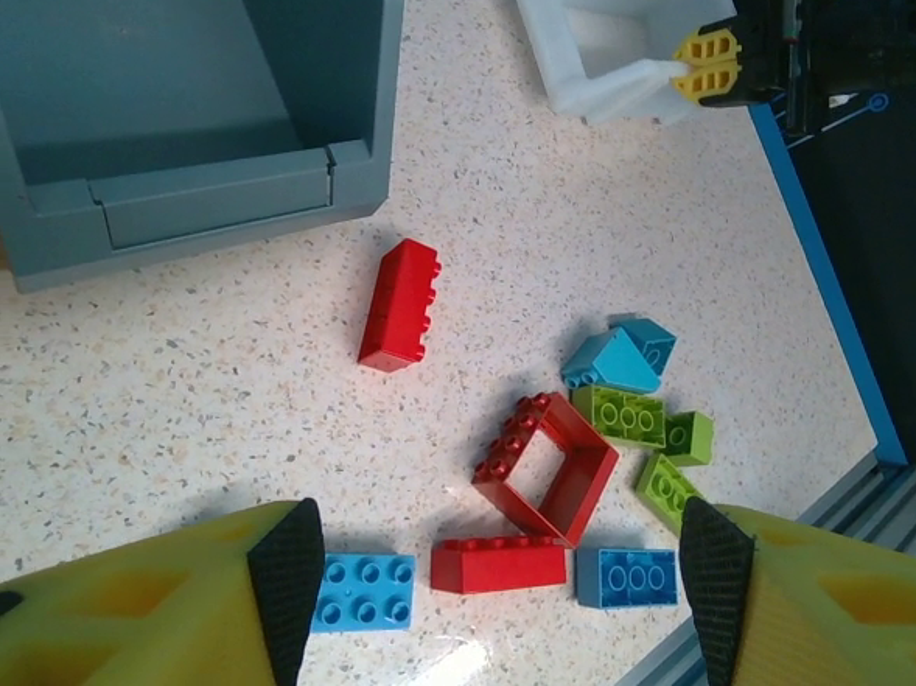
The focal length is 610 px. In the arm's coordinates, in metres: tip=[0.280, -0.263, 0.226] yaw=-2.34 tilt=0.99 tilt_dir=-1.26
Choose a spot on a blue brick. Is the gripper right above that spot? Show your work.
Blue brick: pixel (364, 593)
Going straight down, the gripper lands at: (216, 532)
Gap right in the image ≈ 0.062 m
Gap up in the image ≈ -0.025 m
Image right, in the arm's axes = (cos(yaw), sin(yaw)) = (cos(-2.34), sin(-2.34)) = (-0.696, -0.718)
Image up, in the arm's axes = (-sin(yaw), cos(yaw)) = (0.718, -0.696)
Move = gap right * image right + gap up * image up = 0.062 * (-0.696, -0.718) + (-0.025) * (0.718, -0.696) = (-0.061, -0.027) m
Target = tip + move = (0.280, -0.263) + (-0.061, -0.027) = (0.219, -0.290) m
Length of the move = sqrt((-0.061)^2 + (-0.027)^2) = 0.067 m
Lined up (within 0.02 m)? 0.067 >= 0.02, so no
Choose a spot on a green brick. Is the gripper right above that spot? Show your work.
Green brick: pixel (624, 417)
Going straight down, the gripper lands at: (216, 532)
Gap right in the image ≈ 0.232 m
Gap up in the image ≈ 0.073 m
Image right, in the arm's axes = (cos(yaw), sin(yaw)) = (cos(-2.34), sin(-2.34)) = (-0.696, -0.718)
Image up, in the arm's axes = (-sin(yaw), cos(yaw)) = (0.718, -0.696)
Move = gap right * image right + gap up * image up = 0.232 * (-0.696, -0.718) + 0.073 * (0.718, -0.696) = (-0.109, -0.217) m
Target = tip + move = (0.280, -0.263) + (-0.109, -0.217) = (0.171, -0.480) m
Length of the move = sqrt((-0.109)^2 + (-0.217)^2) = 0.243 m
Lined up (within 0.02 m)? 0.243 >= 0.02, so no
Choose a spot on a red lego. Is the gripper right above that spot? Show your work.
Red lego: pixel (576, 490)
Going straight down, the gripper lands at: (216, 532)
Gap right in the image ≈ 0.184 m
Gap up in the image ≈ 0.025 m
Image right, in the arm's axes = (cos(yaw), sin(yaw)) = (cos(-2.34), sin(-2.34)) = (-0.696, -0.718)
Image up, in the arm's axes = (-sin(yaw), cos(yaw)) = (0.718, -0.696)
Move = gap right * image right + gap up * image up = 0.184 * (-0.696, -0.718) + 0.025 * (0.718, -0.696) = (-0.110, -0.150) m
Target = tip + move = (0.280, -0.263) + (-0.110, -0.150) = (0.170, -0.413) m
Length of the move = sqrt((-0.110)^2 + (-0.150)^2) = 0.186 m
Lined up (within 0.02 m)? 0.186 >= 0.02, so no
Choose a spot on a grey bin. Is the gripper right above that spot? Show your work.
Grey bin: pixel (195, 87)
Going straight down, the gripper lands at: (216, 532)
Gap right in the image ≈ -0.045 m
Gap up in the image ≈ 0.209 m
Image right, in the arm's axes = (cos(yaw), sin(yaw)) = (cos(-2.34), sin(-2.34)) = (-0.696, -0.718)
Image up, in the arm's axes = (-sin(yaw), cos(yaw)) = (0.718, -0.696)
Move = gap right * image right + gap up * image up = -0.045 * (-0.696, -0.718) + 0.209 * (0.718, -0.696) = (0.181, -0.113) m
Target = tip + move = (0.280, -0.263) + (0.181, -0.113) = (0.461, -0.376) m
Length of the move = sqrt(0.181^2 + (-0.113)^2) = 0.213 m
Lined up (within 0.02 m)? 0.213 >= 0.02, so no
